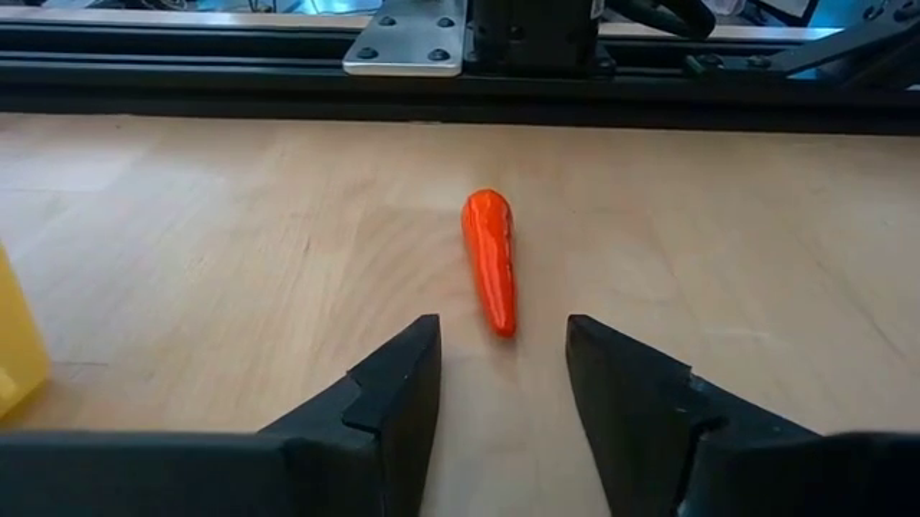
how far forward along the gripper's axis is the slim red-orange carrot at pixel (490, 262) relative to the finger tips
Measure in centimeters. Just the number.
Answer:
2.1
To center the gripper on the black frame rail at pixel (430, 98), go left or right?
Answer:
left
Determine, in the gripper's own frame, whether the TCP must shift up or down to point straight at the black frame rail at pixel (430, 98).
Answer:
up
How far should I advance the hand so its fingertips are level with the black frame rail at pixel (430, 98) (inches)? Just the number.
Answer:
4.4
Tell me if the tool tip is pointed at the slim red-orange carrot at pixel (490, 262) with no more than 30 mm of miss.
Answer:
Yes
